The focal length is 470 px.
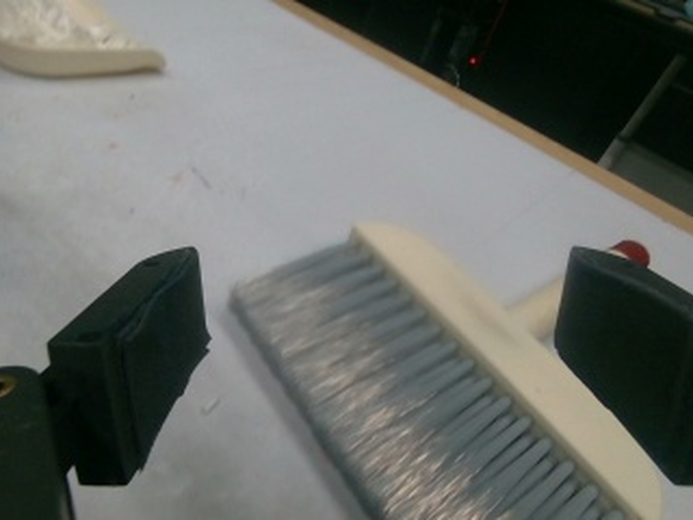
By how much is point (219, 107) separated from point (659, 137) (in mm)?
1559

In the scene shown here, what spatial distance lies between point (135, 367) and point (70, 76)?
1.017ft

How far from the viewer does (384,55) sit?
1.874 feet

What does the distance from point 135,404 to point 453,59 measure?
2.04m

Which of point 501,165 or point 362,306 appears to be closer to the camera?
point 362,306

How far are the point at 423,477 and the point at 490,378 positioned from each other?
0.05 m

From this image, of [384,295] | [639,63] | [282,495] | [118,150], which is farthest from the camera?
[639,63]

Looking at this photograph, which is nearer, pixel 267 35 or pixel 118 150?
pixel 118 150

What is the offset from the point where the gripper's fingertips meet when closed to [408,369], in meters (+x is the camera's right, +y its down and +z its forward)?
(0.015, 0.035, 0.067)

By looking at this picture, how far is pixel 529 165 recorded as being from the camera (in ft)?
1.29

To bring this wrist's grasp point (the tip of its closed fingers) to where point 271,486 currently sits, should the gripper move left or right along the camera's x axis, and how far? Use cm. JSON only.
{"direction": "left", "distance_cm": 3.2}

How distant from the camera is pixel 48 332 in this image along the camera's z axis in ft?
0.55

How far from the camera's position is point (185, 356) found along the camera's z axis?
0.285ft

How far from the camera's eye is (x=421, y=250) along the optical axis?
223 mm

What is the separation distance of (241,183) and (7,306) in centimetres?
13.0

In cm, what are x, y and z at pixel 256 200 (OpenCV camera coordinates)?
(-4.9, -3.3, 25.7)

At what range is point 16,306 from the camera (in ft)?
0.56

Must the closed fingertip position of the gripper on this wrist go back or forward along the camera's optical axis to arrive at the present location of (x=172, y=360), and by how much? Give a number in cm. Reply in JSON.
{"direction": "back", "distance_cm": 3.1}

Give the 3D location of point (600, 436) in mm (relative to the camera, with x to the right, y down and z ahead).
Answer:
(92, 64, 169)

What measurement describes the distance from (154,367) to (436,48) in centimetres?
197.9

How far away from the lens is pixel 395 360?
0.598ft

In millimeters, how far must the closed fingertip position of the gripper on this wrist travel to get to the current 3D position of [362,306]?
87

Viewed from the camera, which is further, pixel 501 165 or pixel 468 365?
pixel 501 165

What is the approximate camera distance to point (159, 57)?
1.083ft

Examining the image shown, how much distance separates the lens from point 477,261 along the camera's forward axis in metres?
0.27

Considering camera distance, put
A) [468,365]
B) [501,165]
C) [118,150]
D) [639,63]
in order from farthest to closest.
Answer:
[639,63]
[501,165]
[118,150]
[468,365]

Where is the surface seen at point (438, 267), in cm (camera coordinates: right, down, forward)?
(4.2, 0.4, 21.7)
